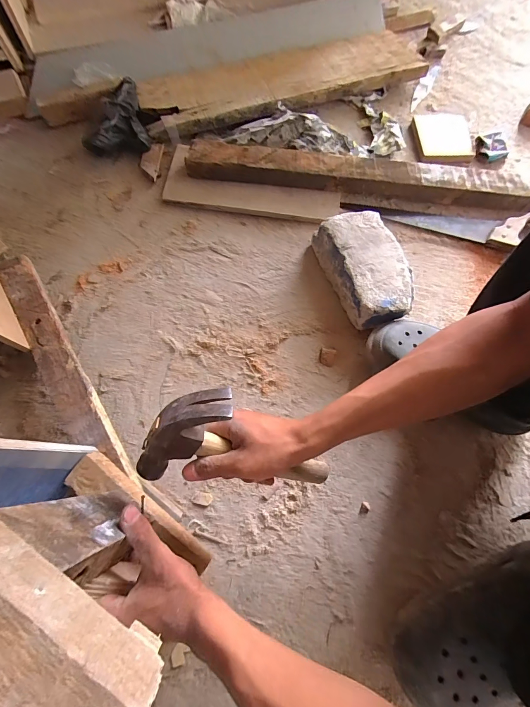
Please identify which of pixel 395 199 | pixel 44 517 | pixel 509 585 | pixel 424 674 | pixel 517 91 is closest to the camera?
pixel 44 517

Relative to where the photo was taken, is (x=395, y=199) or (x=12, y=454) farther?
(x=395, y=199)

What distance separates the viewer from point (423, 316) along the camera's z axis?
1.888 ft

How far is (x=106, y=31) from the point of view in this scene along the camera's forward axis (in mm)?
797

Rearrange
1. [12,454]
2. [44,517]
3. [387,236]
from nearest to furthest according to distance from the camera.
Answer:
[44,517] < [12,454] < [387,236]

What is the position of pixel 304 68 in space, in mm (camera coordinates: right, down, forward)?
(90, -642, 719)

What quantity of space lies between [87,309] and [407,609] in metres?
0.654

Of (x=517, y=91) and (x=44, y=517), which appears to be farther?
(x=517, y=91)

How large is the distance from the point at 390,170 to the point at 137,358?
0.591m

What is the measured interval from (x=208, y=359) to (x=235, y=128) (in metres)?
0.520

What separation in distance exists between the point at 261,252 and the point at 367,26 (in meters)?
0.694

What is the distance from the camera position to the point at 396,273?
519mm

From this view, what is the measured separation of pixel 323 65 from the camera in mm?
722

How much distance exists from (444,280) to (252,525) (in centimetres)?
54.0

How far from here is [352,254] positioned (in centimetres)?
52.9

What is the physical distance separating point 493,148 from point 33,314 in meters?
0.966

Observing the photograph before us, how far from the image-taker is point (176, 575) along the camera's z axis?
29.4 cm

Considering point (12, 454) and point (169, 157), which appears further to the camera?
point (169, 157)

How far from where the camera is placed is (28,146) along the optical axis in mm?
682

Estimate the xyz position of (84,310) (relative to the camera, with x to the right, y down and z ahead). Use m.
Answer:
(-0.319, -0.075, 0.563)

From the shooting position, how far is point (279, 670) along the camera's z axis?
0.789 ft

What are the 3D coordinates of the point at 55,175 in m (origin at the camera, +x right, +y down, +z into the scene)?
(-0.436, -0.372, 0.665)

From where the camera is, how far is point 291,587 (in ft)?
1.417
